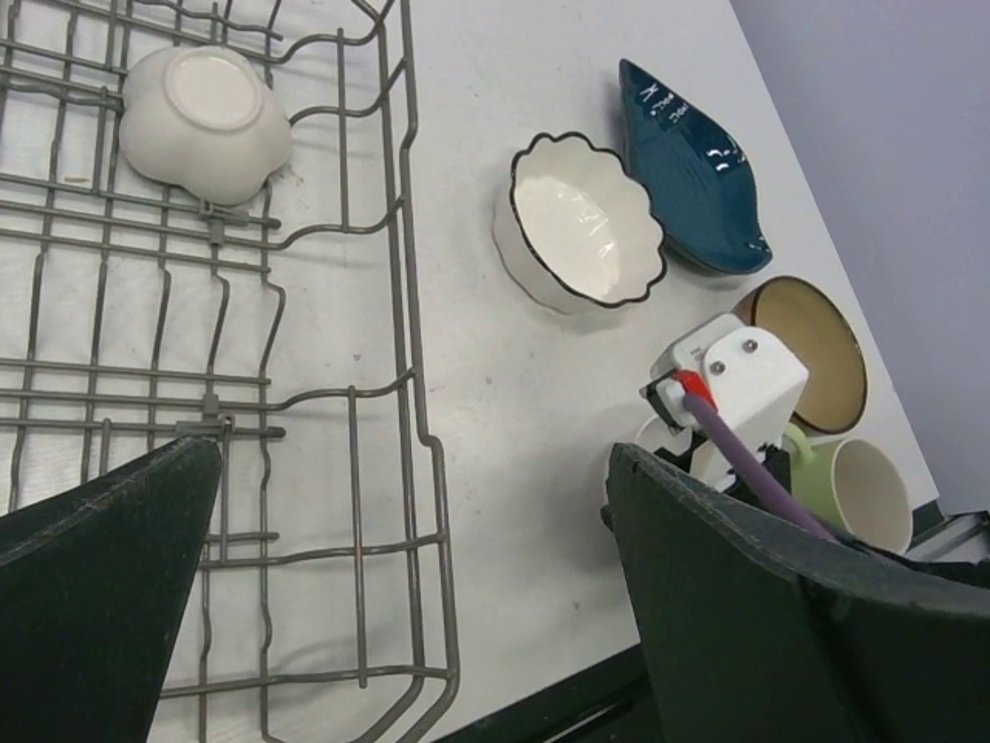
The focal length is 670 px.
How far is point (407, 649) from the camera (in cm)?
37.2
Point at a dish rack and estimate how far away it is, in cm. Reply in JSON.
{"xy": [51, 316], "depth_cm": 33.9}
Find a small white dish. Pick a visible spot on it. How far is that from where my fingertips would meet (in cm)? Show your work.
Where the fingertips would meet: at (409, 456), depth ≈ 14.9 cm
Small white dish: at (206, 124), depth ≈ 35.8 cm
Forward = object depth − fingertip depth = 35.8 − 14.9 = 20.9 cm
Right of the fingertips ≈ -11.6 cm
Down from the fingertips ≈ -15.4 cm
Total distance = √(forward² + right² + down²) = √(20.9² + (-11.6)² + (-15.4)²) = 28.4 cm
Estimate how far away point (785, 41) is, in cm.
76.8
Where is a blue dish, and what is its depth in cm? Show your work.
Pixel: (684, 155)
Edge pixels: (630, 62), (747, 273)
Apparent span = √((747 − 630)² + (273 − 62)²) = 241 px
True span ≈ 21.1 cm
Depth = focal length × true span ÷ apparent span = 670 × 21.1 ÷ 241 = 58.7 cm
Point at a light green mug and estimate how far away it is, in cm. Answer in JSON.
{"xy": [839, 460], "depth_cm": 46.0}
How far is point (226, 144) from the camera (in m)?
0.366
